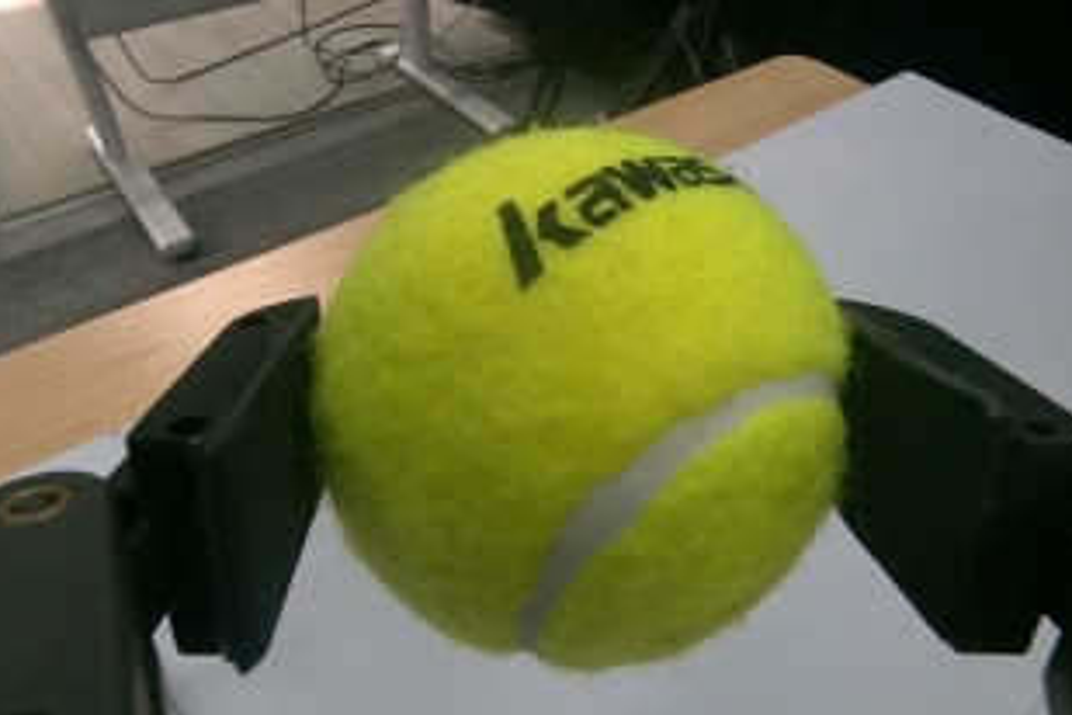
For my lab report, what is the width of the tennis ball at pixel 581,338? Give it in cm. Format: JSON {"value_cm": 5.2}
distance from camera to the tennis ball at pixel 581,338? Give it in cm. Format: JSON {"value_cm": 6.2}
